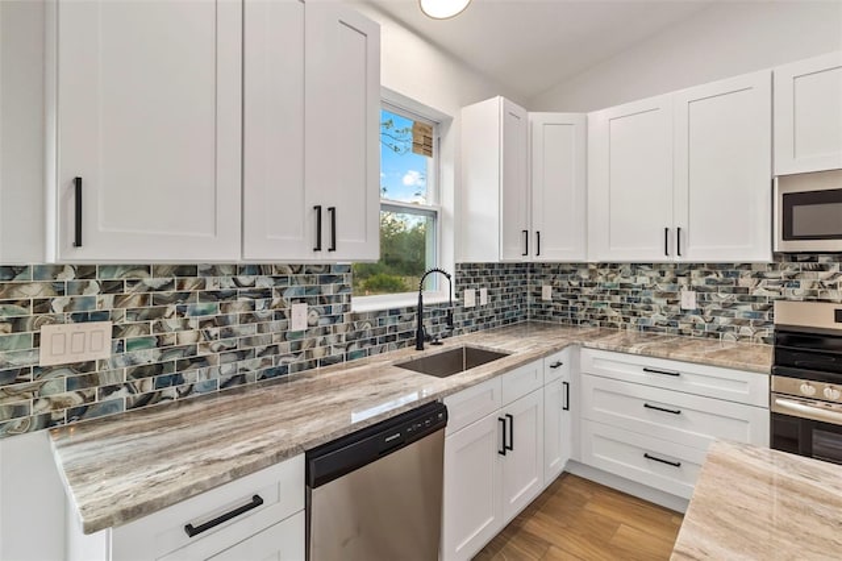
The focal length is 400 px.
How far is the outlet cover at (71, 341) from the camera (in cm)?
119.6
